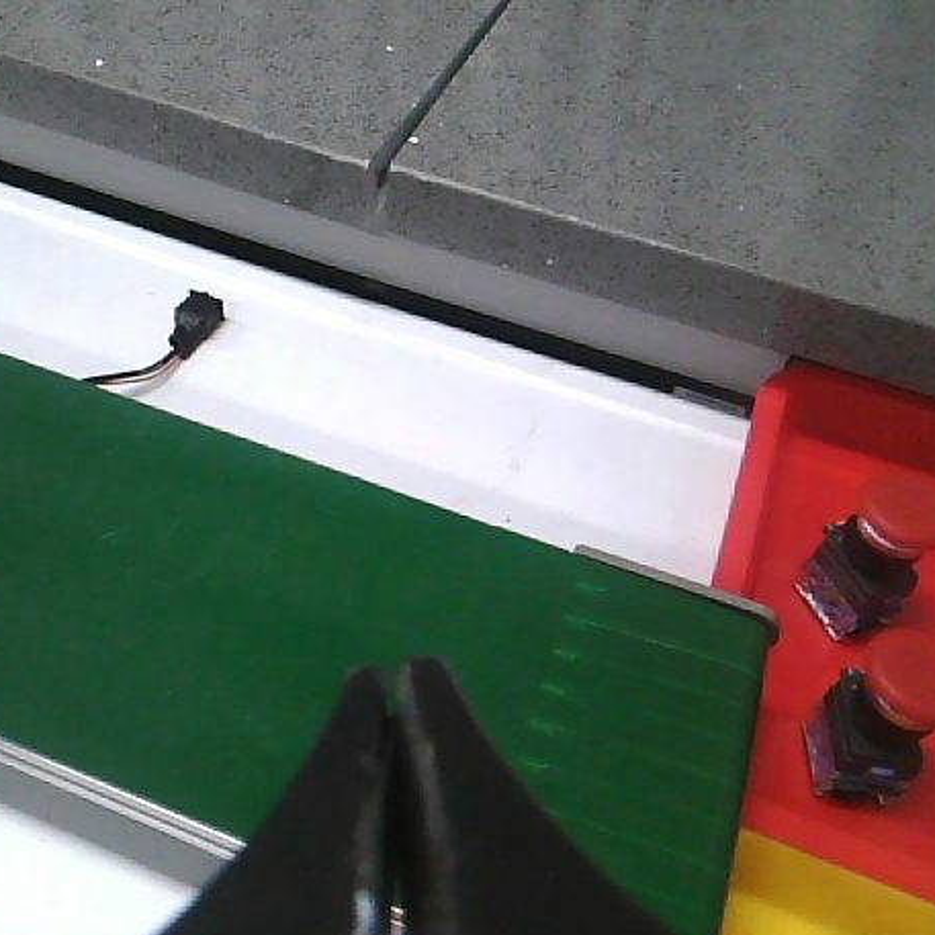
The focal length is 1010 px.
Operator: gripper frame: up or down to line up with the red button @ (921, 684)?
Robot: The gripper should go down.
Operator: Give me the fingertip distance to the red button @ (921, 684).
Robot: About 29 cm from the red button @ (921, 684).
